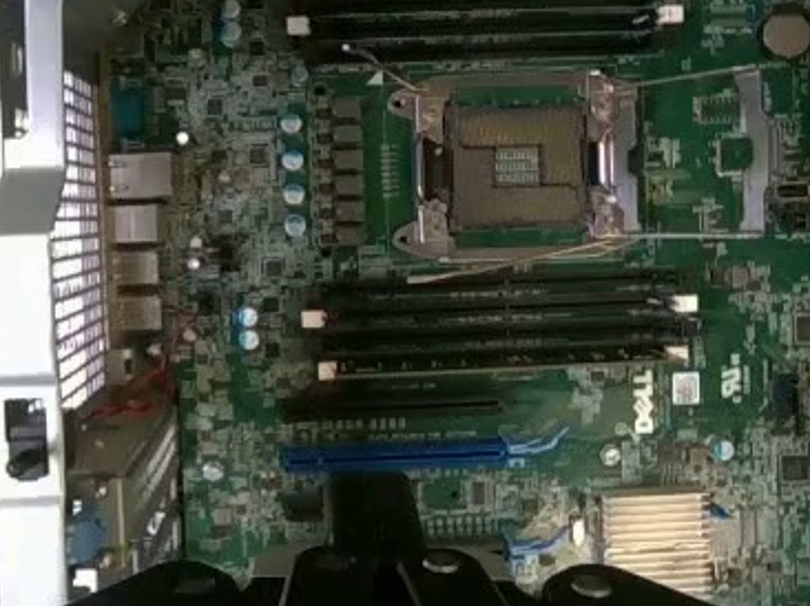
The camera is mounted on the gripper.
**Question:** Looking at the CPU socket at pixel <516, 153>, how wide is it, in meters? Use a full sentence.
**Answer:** The true width of the CPU socket at pixel <516, 153> is 0.081 m.

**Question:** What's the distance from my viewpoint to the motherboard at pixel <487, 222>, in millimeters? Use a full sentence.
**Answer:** The motherboard at pixel <487, 222> lies at roughly 353 mm from the camera.

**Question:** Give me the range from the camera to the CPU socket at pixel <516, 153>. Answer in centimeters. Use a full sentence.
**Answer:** From the lens, the CPU socket at pixel <516, 153> is about 35.5 cm away.

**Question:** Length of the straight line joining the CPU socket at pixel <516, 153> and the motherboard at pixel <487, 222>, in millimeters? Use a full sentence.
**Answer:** The distance of the CPU socket at pixel <516, 153> from the motherboard at pixel <487, 222> is about 31 mm.

